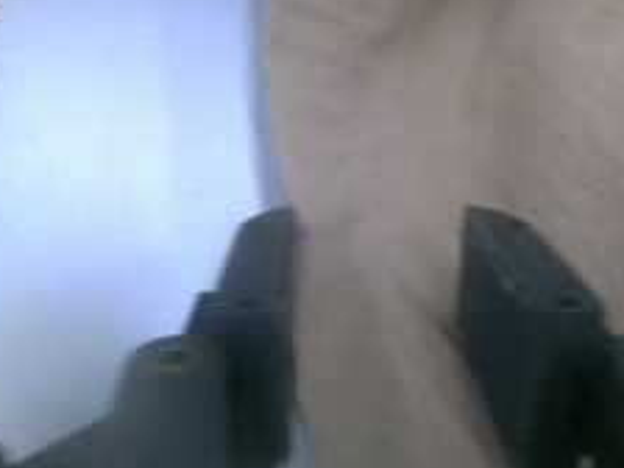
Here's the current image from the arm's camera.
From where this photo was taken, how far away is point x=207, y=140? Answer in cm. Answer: about 12.6 cm
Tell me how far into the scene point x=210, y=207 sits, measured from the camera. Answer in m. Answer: about 0.114 m
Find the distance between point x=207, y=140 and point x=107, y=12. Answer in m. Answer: about 0.059 m
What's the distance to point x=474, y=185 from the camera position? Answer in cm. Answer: about 12.3 cm
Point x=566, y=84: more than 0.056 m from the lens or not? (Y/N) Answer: Y
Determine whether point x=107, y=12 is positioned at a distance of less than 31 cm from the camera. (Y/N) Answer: Y
